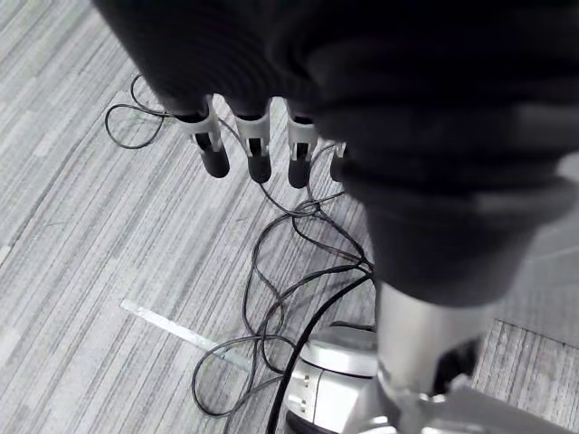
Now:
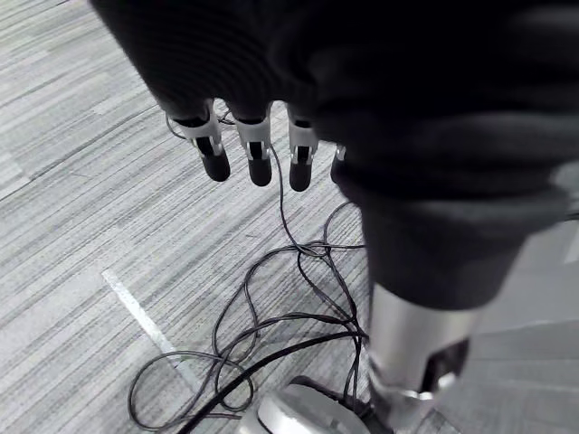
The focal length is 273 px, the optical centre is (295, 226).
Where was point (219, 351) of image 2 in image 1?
[255, 331]
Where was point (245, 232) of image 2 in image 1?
[234, 218]
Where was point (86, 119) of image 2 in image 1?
[33, 167]
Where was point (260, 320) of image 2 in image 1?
[280, 291]
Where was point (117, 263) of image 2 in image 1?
[129, 291]
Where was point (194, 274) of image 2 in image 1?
[204, 274]
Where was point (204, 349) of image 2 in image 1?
[241, 334]
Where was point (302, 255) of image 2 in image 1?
[296, 219]
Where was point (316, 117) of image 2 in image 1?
on the gripper
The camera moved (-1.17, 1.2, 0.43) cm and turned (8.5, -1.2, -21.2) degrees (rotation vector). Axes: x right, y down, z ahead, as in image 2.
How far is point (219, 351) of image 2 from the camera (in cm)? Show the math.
In image 1: (255, 331)
Lens distortion: small
Corrected for the turn = (255, 331) rotated by (-8.5, 1.2, 21.2) degrees = (213, 356)
Disparity in x = 213 − 219 = -6 px, too small to triangulate
Depth ≈ 50.4 cm
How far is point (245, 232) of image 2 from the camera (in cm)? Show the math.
In image 1: (234, 218)
Lens distortion: small
Corrected for the turn = (234, 218) rotated by (-8.5, 1.2, 21.2) degrees = (239, 237)
Disparity in x = 239 − 245 = -6 px, too small to triangulate
Depth ≈ 60.9 cm
